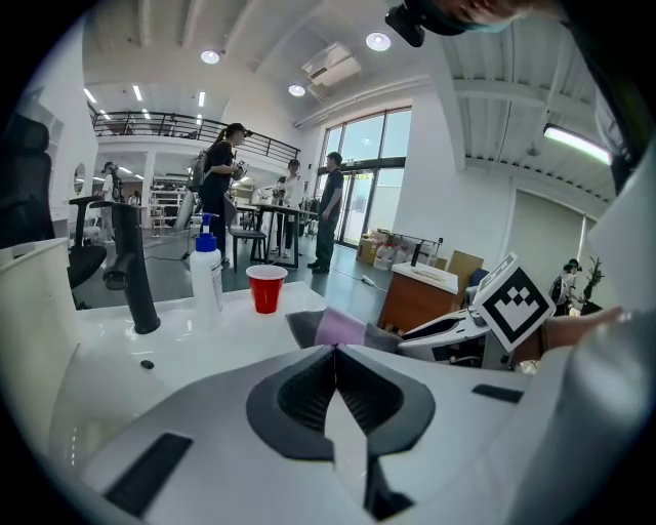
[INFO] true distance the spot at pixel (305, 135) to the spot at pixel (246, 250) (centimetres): 568
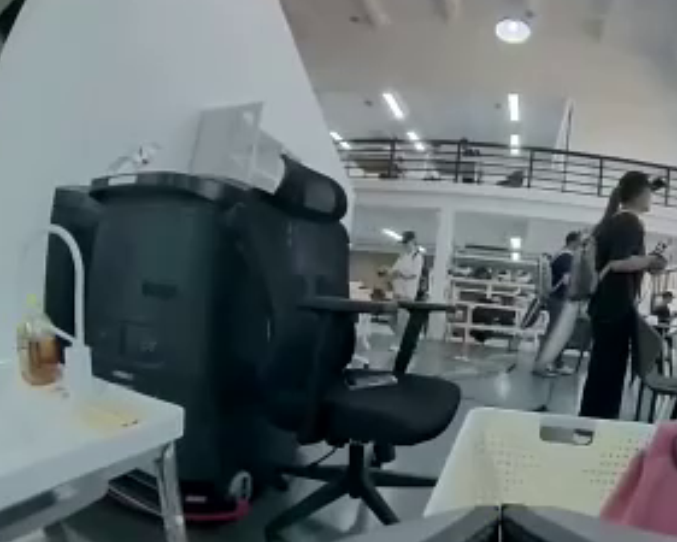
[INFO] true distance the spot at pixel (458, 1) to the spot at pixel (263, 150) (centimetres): 533
